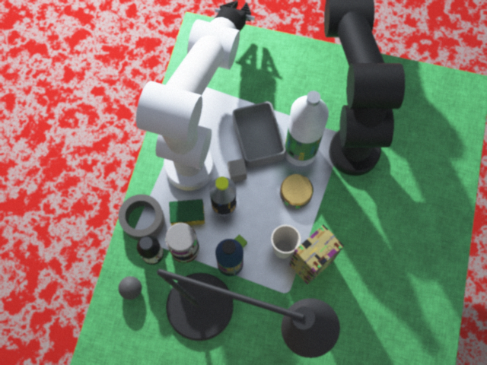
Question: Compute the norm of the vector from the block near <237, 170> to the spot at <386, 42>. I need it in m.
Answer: around 1.41 m

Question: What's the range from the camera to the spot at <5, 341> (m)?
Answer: around 2.22 m

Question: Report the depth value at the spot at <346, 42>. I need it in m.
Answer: around 1.43 m

